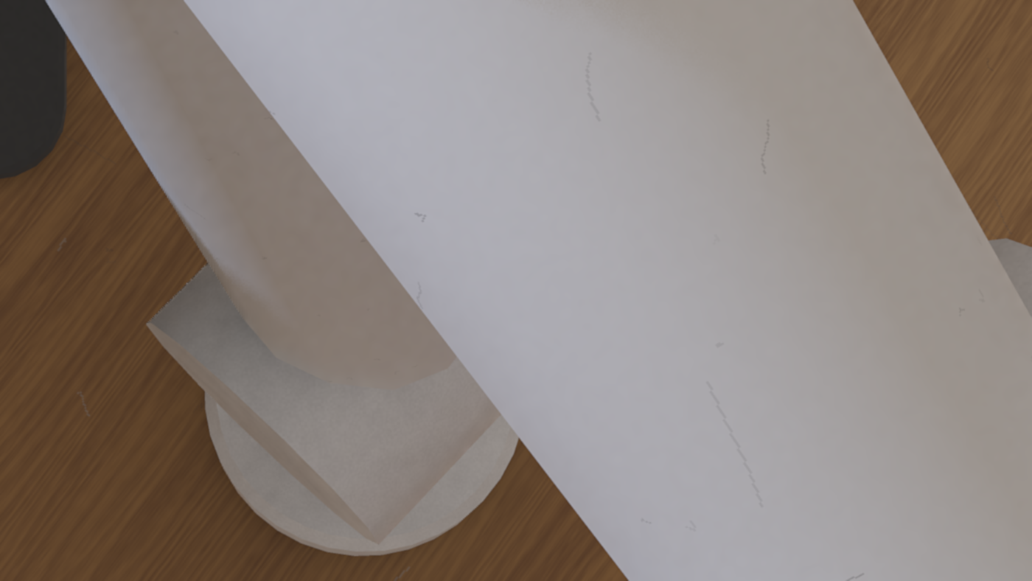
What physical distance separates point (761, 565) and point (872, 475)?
0.059 ft

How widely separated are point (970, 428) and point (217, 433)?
1.512 feet

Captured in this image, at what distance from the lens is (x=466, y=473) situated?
674 mm

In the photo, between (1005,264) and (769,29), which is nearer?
(769,29)

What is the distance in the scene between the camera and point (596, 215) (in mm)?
211

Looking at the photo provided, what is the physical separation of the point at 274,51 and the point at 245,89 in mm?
120

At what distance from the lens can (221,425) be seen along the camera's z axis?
66.9cm

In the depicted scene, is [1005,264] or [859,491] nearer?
[859,491]

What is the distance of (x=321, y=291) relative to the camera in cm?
41.9

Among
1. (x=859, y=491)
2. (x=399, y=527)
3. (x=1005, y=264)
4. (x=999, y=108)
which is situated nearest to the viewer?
(x=859, y=491)

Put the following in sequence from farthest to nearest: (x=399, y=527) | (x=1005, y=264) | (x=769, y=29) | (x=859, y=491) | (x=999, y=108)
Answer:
(x=999, y=108) > (x=399, y=527) > (x=1005, y=264) > (x=859, y=491) > (x=769, y=29)

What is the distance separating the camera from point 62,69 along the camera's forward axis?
2.339 feet

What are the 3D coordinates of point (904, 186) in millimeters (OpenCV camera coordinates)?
(44, -12, 229)

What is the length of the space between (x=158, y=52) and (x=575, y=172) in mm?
124

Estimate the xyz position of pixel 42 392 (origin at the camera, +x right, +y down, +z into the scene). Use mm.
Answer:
(-165, 36, 700)

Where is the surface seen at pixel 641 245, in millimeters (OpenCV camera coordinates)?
(13, -5, 213)

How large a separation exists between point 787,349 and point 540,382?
28 mm

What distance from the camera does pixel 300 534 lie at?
2.192 ft

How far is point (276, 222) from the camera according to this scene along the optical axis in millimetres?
381

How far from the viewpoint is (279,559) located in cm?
69.8

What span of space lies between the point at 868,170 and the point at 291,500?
0.465 m

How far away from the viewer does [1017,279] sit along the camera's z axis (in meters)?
0.276

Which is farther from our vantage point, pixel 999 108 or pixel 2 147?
pixel 999 108
